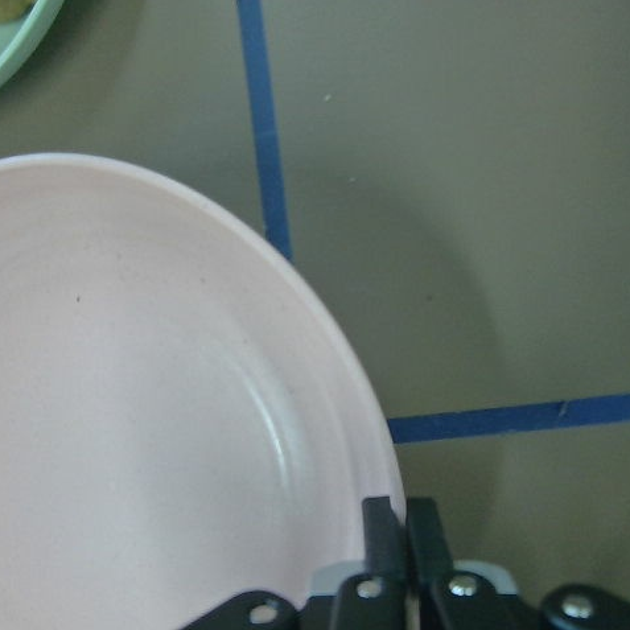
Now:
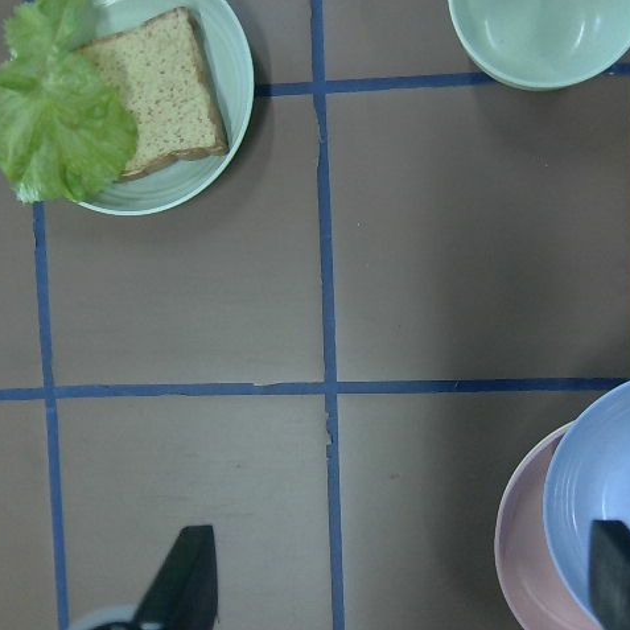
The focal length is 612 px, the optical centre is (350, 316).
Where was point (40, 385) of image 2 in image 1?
out of view
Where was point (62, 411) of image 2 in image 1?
out of view
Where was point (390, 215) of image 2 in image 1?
[427, 41]
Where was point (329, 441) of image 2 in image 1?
hidden
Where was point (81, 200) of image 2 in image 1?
out of view
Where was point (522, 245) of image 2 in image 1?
out of view
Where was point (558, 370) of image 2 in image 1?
out of view
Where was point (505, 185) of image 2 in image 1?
out of view
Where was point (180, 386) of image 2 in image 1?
hidden
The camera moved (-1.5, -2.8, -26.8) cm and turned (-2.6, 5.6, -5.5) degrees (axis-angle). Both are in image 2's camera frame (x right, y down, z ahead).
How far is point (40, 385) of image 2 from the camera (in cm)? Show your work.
In image 1: out of view, so can't triangulate
Estimated depth: about 52.5 cm
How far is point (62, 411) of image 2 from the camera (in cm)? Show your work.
In image 1: out of view, so can't triangulate
Estimated depth: about 52.4 cm
